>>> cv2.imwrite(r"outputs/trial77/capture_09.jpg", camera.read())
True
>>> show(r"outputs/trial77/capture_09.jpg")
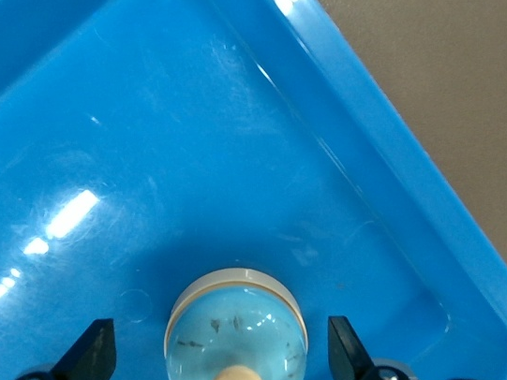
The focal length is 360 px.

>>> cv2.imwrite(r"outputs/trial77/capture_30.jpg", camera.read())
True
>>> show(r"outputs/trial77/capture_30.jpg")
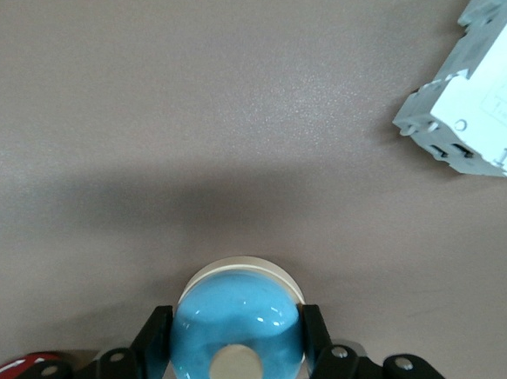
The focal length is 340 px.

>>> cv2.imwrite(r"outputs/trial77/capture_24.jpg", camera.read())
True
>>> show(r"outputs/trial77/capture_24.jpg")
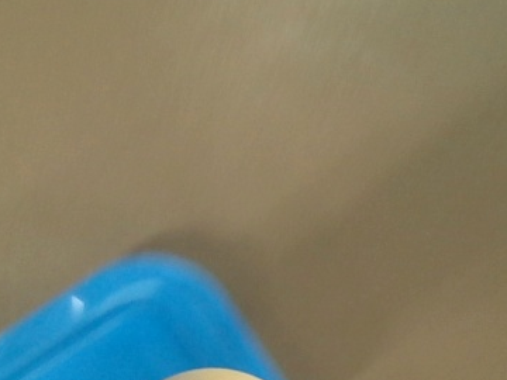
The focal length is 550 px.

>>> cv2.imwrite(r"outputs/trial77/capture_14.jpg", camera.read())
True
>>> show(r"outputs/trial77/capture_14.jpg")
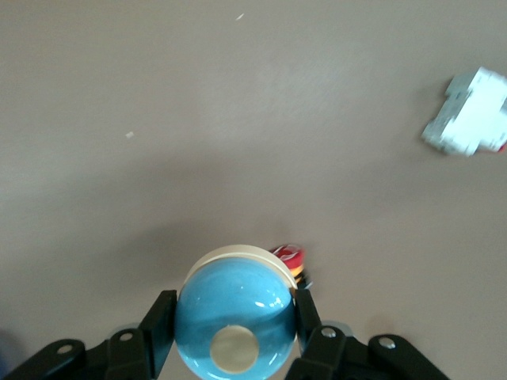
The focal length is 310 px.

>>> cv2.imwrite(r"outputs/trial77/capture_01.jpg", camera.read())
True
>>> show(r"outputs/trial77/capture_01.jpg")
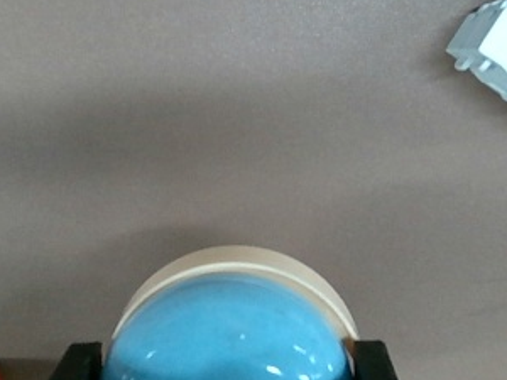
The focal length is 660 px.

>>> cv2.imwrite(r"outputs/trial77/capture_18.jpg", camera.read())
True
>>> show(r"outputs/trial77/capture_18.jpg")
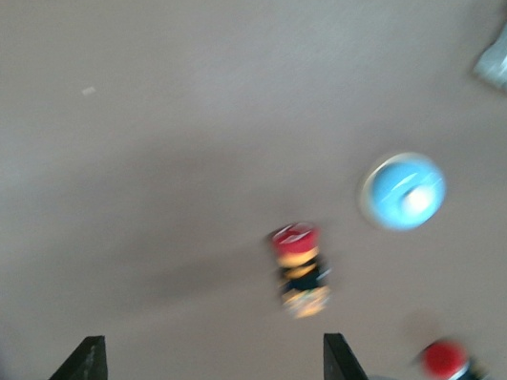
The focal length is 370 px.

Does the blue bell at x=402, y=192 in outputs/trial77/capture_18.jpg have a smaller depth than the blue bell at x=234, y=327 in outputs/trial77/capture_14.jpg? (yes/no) No
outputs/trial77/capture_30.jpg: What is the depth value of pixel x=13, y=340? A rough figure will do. 0.16 metres
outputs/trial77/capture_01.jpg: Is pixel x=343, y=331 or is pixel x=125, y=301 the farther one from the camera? Pixel x=125, y=301
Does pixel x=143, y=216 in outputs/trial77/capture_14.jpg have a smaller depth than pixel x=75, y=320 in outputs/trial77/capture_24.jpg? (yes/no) No
